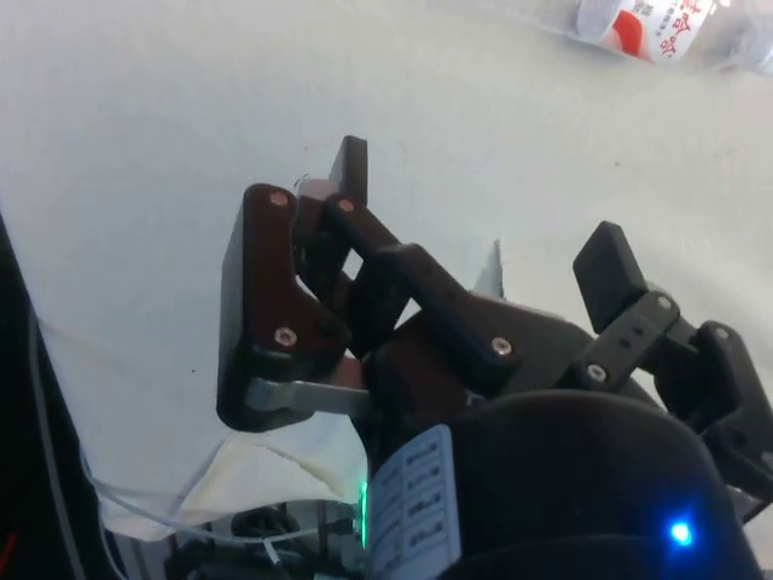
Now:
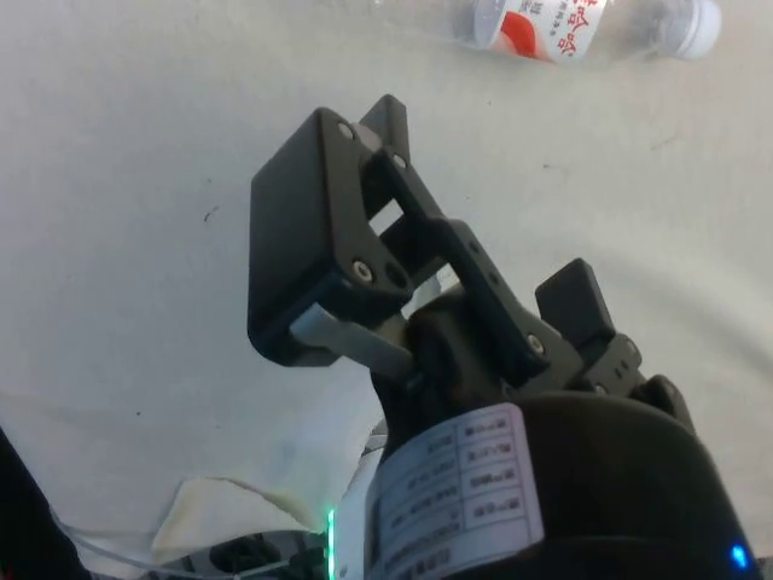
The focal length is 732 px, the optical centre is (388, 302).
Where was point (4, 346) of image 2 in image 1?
[77, 291]
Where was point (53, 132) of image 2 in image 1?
[169, 86]
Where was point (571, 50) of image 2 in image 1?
[671, 51]
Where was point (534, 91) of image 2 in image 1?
[617, 91]
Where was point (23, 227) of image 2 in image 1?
[121, 176]
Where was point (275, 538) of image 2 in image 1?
[299, 510]
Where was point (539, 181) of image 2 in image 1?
[608, 178]
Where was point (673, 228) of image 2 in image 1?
[723, 234]
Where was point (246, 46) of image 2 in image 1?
[364, 23]
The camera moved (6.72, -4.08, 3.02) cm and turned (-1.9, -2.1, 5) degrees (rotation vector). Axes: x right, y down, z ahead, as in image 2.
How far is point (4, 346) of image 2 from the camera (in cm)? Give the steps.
In image 1: (77, 291)
Lens distortion: small
With the camera's turn undone = (77, 291) rotated by (1.9, 2.1, -5) degrees = (107, 293)
Shift in x = 107 - 4 = 103 px
Pixels from centre = 107 - 388 = -281 px
Depth = (focal length * move right - pixels from centre * move ahead) / shift = (732 * 6.72 - (-281) * 3.02) / 103 = (4919.04 - (-848.62)) / 103 = 5767.66 / 103 = 56.0 cm
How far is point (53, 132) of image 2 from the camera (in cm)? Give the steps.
In image 1: (169, 86)
Lens distortion: small
With the camera's turn undone = (169, 86) rotated by (1.9, 2.1, -5) degrees = (177, 81)
Shift in x = 177 - 53 = 124 px
Pixels from centre = 177 - 388 = -211 px
Depth = (focal length * move right - pixels from centre * move ahead) / shift = (732 * 6.72 - (-211) * 3.02) / 124 = (4919.04 - (-637.22)) / 124 = 5556.26 / 124 = 44.8 cm
